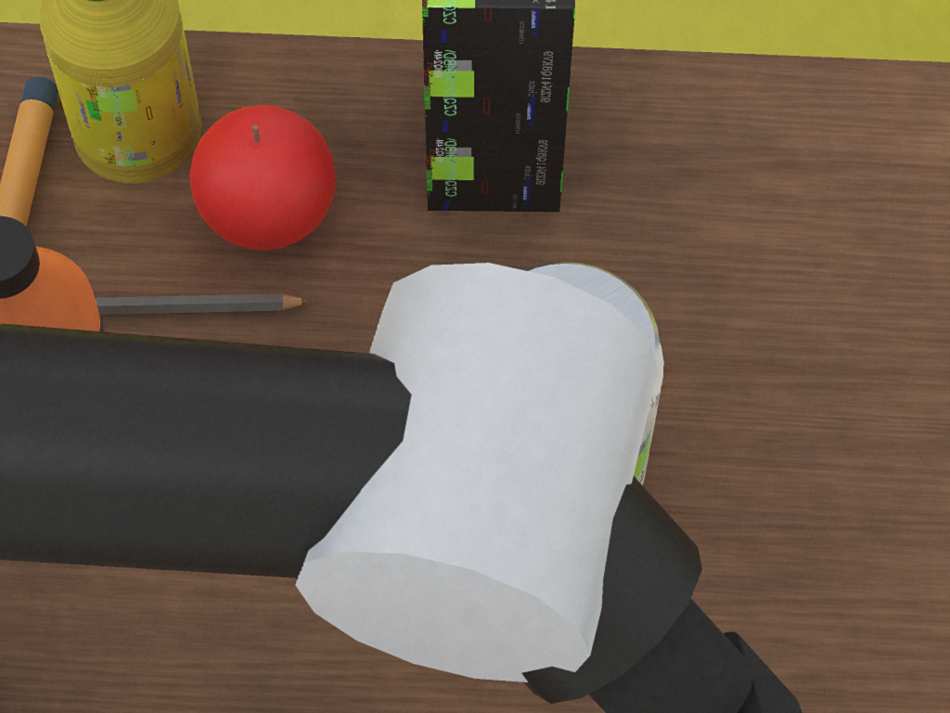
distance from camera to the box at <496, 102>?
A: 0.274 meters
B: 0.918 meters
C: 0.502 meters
B
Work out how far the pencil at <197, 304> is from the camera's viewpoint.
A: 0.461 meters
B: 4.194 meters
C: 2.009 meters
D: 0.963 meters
D
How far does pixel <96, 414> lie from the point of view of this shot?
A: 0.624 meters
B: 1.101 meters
A
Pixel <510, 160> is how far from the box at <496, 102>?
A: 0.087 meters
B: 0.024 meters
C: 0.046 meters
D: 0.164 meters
C
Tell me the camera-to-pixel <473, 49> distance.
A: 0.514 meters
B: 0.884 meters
B
